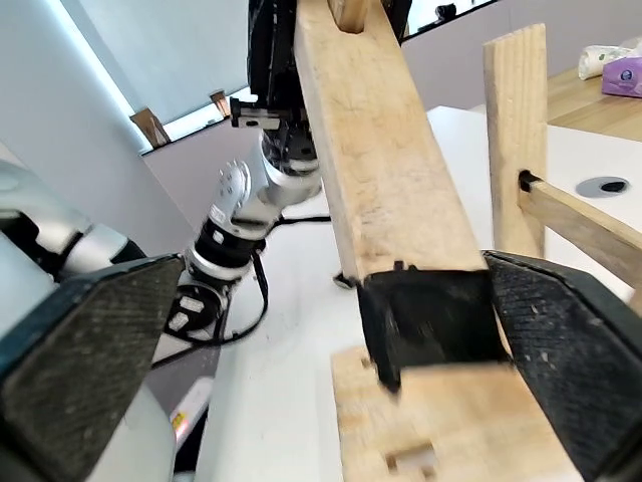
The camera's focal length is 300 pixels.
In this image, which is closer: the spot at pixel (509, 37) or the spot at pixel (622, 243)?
spot at pixel (622, 243)
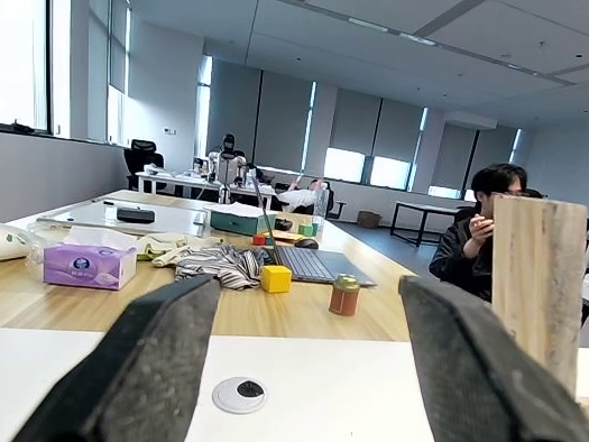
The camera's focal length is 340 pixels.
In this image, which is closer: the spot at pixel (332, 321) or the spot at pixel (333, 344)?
spot at pixel (333, 344)
